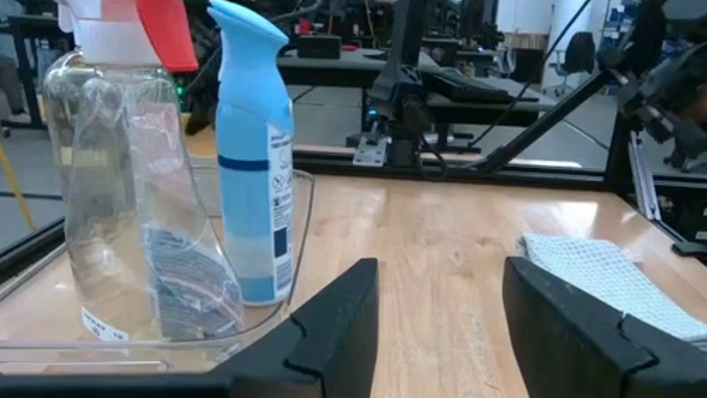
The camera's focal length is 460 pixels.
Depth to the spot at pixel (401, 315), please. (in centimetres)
40.3 cm
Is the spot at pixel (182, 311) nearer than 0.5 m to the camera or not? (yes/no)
yes
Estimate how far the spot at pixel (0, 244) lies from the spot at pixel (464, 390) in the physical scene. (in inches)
100.5 in
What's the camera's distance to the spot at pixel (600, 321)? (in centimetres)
6.9 cm
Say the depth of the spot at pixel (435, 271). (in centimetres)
47.6 cm
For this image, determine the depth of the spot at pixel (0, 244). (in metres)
2.237 m
